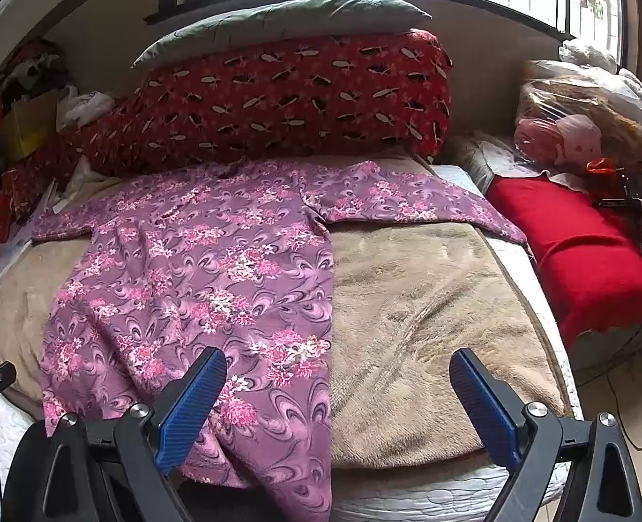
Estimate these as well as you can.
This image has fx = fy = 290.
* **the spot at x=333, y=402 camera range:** 8.6 inches
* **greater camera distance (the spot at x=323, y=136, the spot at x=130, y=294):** the spot at x=323, y=136
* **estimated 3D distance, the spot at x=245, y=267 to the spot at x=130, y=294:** 5.1 inches
